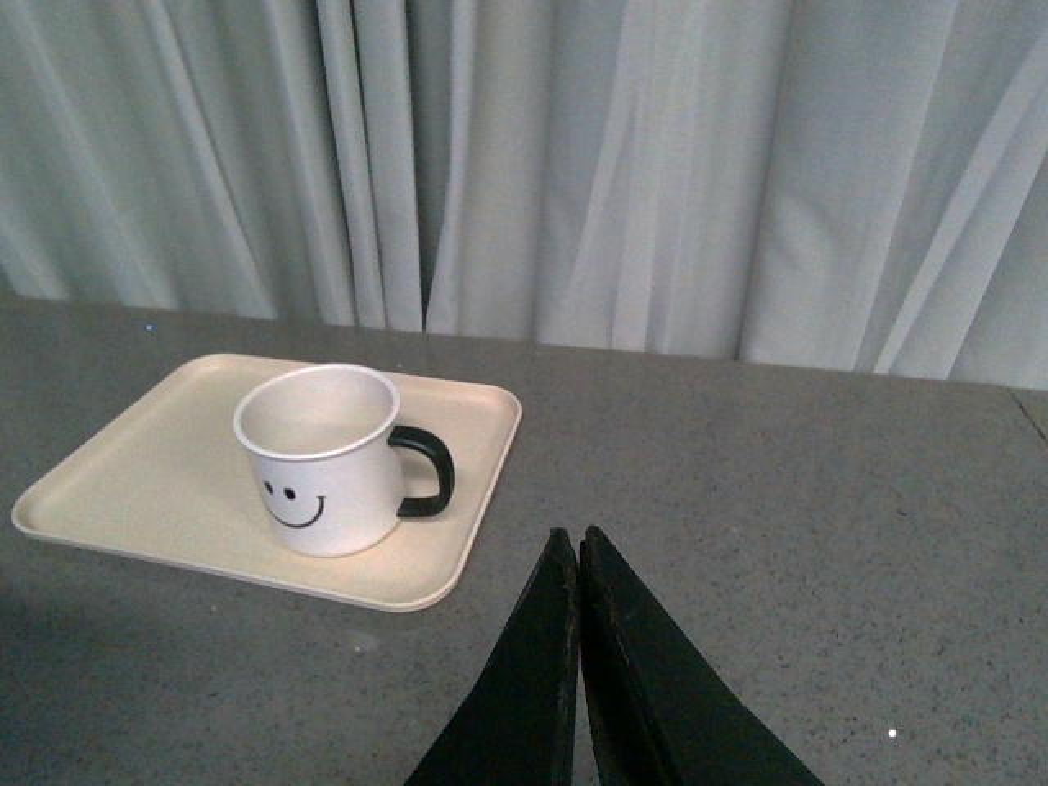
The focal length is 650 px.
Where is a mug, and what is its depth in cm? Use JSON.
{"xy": [321, 460], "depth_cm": 34.0}
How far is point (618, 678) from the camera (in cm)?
7.3
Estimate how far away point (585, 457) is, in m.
0.482
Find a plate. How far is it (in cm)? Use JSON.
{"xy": [148, 474], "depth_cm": 46.4}
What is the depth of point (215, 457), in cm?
48.0
